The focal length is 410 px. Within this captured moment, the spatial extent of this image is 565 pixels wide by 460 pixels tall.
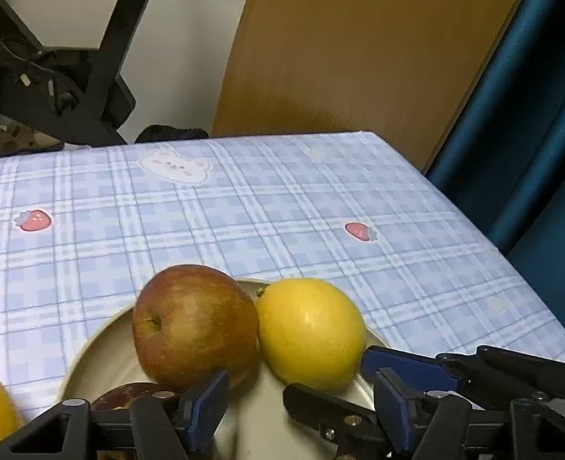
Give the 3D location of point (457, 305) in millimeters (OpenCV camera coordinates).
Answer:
(147, 61, 318)

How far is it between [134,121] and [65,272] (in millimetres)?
1022

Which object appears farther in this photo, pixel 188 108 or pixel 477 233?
pixel 188 108

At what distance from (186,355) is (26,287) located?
133mm

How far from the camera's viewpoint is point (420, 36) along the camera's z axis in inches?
17.68

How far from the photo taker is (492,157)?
0.52m

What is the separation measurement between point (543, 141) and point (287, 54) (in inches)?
13.33

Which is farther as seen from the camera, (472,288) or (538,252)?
(538,252)

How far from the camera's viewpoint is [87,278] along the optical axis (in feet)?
0.78

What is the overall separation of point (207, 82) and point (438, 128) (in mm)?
764

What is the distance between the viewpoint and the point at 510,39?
16.90 inches

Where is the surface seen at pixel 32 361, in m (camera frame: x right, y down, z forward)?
(-0.137, 0.067, 0.184)

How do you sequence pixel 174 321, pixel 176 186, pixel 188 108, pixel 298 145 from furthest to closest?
pixel 188 108 → pixel 298 145 → pixel 176 186 → pixel 174 321

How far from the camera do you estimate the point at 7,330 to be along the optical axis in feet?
0.63

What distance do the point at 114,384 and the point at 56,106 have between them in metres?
0.83

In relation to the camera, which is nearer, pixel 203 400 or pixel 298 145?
pixel 203 400

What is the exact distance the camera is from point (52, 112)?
0.81 meters

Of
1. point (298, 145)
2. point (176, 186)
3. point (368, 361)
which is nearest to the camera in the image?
point (368, 361)

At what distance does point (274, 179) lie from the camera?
377 millimetres

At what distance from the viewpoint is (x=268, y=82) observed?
502mm

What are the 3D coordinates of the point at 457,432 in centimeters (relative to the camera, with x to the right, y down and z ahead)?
(3.9, 4.4, 7.6)

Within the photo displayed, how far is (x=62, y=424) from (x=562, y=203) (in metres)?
0.50

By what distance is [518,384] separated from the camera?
15.2 centimetres
